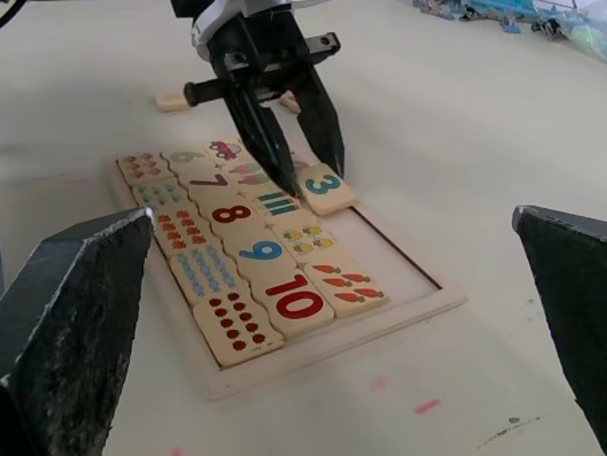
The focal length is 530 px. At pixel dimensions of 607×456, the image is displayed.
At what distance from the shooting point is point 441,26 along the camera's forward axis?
69.8cm

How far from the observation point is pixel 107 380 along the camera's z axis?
0.258 feet

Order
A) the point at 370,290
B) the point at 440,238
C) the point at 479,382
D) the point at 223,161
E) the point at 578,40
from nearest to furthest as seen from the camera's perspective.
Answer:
1. the point at 479,382
2. the point at 370,290
3. the point at 440,238
4. the point at 223,161
5. the point at 578,40

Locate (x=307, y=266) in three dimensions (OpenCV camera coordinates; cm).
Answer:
(0.2, 1.9, 25.7)

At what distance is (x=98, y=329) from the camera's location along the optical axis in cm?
7.5

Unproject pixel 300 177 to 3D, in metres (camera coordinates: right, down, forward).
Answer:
(-0.002, -0.031, 0.319)

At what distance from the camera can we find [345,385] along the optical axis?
20.6 cm

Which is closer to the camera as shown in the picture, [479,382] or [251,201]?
[479,382]

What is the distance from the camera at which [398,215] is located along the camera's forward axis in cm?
30.6

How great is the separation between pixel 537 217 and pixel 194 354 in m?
0.153

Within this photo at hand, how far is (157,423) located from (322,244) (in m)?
0.122

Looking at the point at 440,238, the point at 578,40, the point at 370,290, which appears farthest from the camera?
the point at 578,40

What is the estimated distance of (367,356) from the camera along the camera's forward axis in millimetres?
218

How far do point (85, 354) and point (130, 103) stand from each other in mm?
381

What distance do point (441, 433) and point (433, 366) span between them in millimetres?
30

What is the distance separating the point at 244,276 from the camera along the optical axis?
24.7 cm

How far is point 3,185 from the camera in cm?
30.5

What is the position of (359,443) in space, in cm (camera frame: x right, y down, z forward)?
(1.9, 7.5, 18.7)

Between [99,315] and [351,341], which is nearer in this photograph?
[99,315]

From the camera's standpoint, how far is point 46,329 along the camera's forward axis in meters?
0.061

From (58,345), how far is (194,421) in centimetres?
13.6

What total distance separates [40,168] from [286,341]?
0.210 metres

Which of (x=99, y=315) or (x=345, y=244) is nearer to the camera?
(x=99, y=315)
